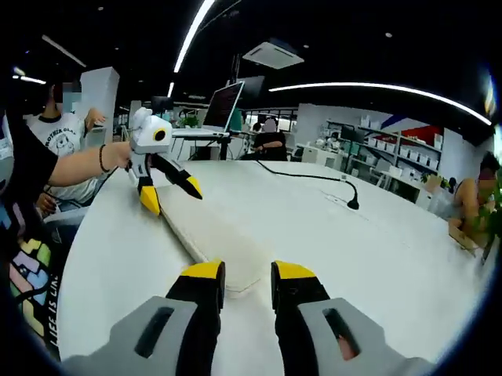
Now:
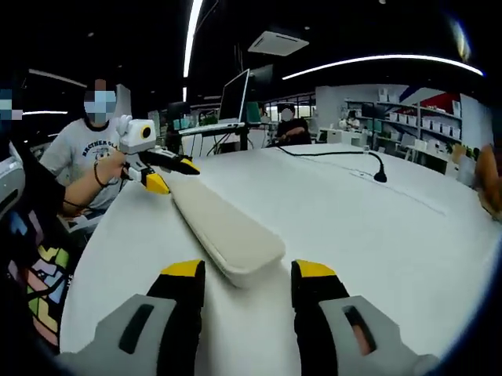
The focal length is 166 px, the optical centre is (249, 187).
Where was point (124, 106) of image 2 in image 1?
[111, 92]
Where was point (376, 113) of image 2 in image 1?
[355, 137]
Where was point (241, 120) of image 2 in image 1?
[226, 130]
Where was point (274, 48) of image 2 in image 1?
[268, 59]
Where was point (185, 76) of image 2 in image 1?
[175, 71]
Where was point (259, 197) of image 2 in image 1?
[243, 214]
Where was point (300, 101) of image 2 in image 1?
[281, 114]
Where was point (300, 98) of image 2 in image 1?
[282, 111]
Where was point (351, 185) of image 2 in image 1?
[325, 209]
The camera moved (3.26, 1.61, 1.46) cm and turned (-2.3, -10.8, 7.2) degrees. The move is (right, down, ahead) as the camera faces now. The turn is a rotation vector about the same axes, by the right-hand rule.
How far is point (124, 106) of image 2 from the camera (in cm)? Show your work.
In image 1: (111, 92)
Lens distortion: too large to triangulate
Estimated depth: about 316.2 cm
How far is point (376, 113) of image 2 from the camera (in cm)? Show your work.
In image 1: (355, 137)
Lens distortion: too large to triangulate
Estimated depth: about 241.0 cm
